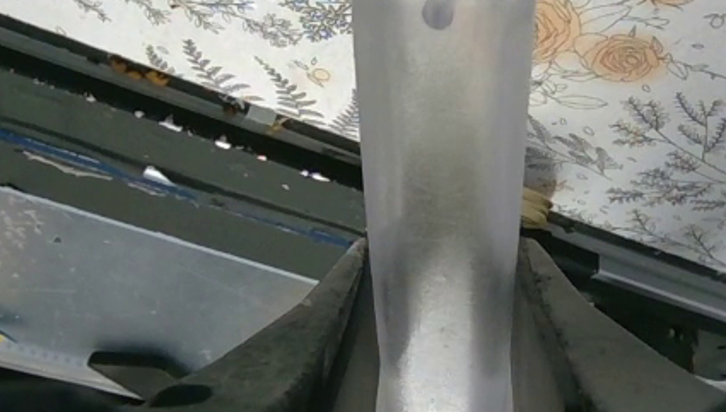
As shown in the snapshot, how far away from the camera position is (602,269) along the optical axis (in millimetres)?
433

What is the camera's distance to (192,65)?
328 millimetres

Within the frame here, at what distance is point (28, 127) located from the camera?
0.398 metres

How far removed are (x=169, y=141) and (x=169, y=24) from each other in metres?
0.090

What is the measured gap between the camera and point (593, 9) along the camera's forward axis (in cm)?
25.7

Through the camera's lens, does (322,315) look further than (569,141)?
No

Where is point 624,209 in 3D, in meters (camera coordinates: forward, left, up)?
(0.369, -0.135, -0.002)

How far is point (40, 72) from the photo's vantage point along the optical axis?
1.176 ft

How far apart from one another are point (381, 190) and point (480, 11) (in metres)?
0.033

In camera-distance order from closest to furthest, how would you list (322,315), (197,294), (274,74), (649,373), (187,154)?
(649,373) < (322,315) < (274,74) < (187,154) < (197,294)

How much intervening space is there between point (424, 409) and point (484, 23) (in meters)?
0.079

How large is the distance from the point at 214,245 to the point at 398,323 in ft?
1.189

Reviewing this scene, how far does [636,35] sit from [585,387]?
0.728 feet

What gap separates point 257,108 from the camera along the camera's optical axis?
36.2 cm

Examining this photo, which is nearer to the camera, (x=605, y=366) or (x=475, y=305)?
(x=605, y=366)

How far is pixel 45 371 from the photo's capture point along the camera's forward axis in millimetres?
832

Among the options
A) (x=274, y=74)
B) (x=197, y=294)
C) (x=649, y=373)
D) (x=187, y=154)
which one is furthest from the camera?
(x=197, y=294)

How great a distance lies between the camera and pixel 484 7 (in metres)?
0.085

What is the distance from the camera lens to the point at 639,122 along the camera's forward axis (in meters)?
0.307

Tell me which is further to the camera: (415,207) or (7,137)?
(7,137)

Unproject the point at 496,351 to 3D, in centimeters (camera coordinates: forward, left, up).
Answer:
(12.7, -2.3, -2.5)

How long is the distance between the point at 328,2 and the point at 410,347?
0.600 feet

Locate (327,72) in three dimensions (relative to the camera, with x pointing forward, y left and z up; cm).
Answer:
(31.6, 1.5, 5.7)
